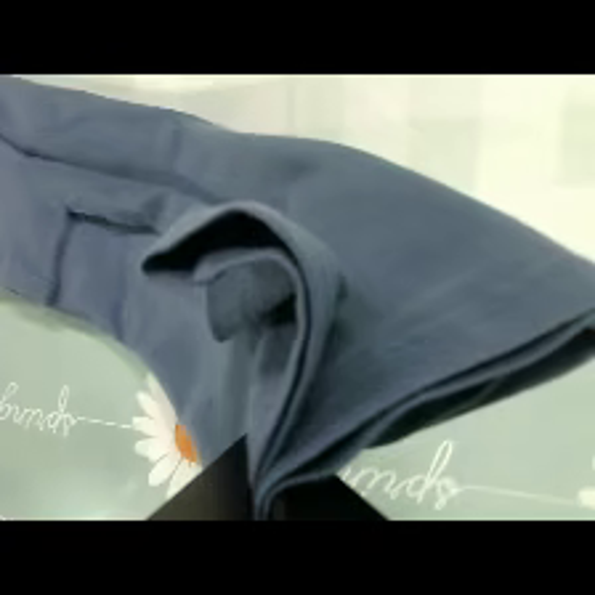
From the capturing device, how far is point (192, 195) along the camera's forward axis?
382mm

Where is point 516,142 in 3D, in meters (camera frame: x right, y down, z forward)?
(0.136, -0.099, 0.321)

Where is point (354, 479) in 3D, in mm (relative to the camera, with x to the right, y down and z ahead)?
(64, 98, 402)

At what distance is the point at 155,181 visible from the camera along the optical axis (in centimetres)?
39.7

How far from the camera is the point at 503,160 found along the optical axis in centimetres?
32.6

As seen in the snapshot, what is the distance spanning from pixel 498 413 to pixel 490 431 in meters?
0.012

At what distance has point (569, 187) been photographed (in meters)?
0.314

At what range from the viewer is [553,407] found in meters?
0.337

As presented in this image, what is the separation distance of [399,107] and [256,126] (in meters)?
0.094

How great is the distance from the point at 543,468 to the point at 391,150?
0.660ft

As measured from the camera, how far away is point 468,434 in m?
0.363

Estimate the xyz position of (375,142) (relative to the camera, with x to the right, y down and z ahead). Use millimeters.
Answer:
(69, -110, 356)

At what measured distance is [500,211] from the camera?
1.083 feet

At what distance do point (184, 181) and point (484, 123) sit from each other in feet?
0.585

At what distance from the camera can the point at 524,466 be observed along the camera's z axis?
1.147 ft

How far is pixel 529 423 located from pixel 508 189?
0.429 feet

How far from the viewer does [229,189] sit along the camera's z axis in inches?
14.35

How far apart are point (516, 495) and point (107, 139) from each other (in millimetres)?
340
